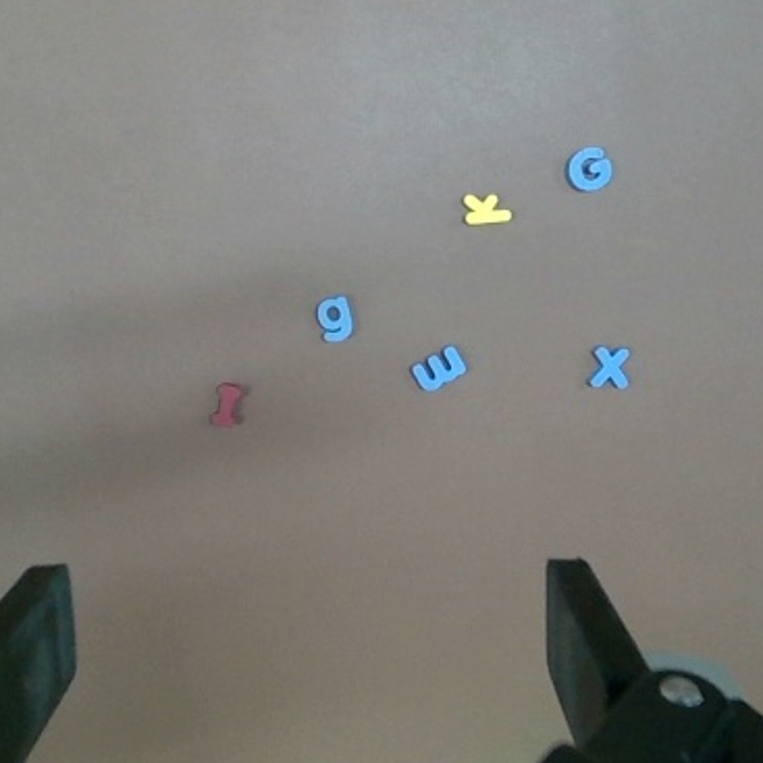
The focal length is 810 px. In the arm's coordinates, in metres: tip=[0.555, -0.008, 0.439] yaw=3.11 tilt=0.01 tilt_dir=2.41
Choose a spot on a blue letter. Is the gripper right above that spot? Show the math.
Blue letter: pixel (333, 308)
Where the gripper would land: (337, 285)
Offset right in the image ≈ -0.002 m
Offset up in the image ≈ -0.017 m
Image right, in the arm's axes = (cos(yaw), sin(yaw)) = (cos(3.11), sin(3.11)) = (-1.000, 0.032)
Image up, in the arm's axes = (-sin(yaw), cos(yaw)) = (-0.032, -1.000)
Move = offset right × image right + offset up × image up = -0.002 × (-1.000, 0.032) + (-0.017) × (-0.032, -1.000) = (0.003, 0.017) m
New position = tip + move = (0.555, -0.008) + (0.003, 0.017) = (0.558, 0.009) m
Distance to move = √(0.003² + 0.017²) = 0.017 m
Lined up (within 0.02 m)? 0.017 < 0.02, so yes
